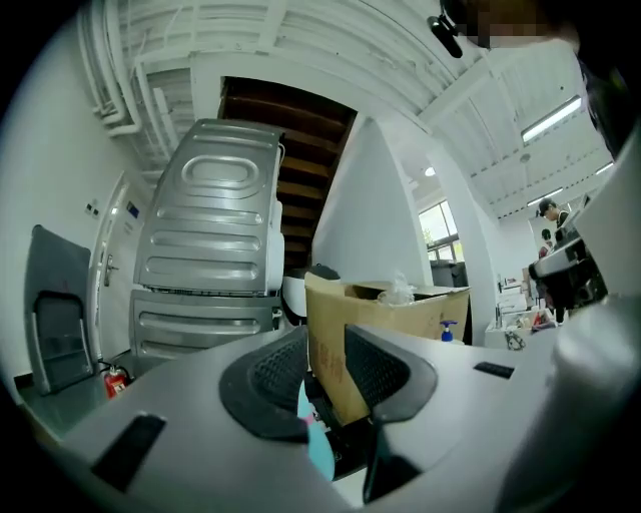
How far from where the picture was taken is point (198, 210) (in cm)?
44.0

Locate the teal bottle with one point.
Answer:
[316, 443]

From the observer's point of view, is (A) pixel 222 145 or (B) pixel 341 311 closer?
(B) pixel 341 311

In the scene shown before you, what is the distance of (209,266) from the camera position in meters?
0.426

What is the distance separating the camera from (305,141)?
1.290m

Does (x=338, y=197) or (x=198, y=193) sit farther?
(x=338, y=197)

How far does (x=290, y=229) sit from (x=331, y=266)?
0.714 metres

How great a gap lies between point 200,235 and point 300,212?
4.940 ft

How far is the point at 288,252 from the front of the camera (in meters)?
2.205

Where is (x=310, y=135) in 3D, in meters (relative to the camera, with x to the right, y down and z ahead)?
(-0.110, -1.228, 1.329)

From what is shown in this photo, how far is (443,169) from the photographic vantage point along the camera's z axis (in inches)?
50.85

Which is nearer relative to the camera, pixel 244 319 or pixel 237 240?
pixel 244 319

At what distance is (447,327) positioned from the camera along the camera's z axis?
0.317 metres

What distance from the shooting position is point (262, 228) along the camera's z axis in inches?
20.85

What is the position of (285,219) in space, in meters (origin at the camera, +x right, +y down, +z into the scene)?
(-0.456, -0.440, 1.878)

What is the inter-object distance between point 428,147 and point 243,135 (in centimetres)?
194.4

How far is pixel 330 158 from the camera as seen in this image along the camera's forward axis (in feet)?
4.946

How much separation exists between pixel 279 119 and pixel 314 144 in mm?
423
